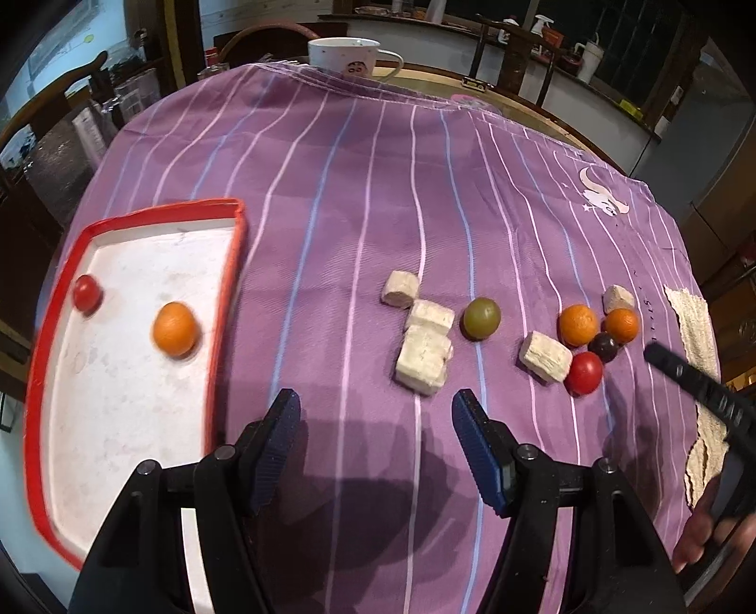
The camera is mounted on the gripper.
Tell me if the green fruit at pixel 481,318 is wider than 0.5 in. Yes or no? Yes
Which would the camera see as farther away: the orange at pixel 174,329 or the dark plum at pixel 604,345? The dark plum
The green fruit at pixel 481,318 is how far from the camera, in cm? ~17.8 cm
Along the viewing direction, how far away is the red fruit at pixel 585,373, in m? ~0.165 m
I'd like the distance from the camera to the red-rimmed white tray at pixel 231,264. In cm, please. ~16.3 cm
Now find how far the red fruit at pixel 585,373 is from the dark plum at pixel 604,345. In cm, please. ~4.5 cm
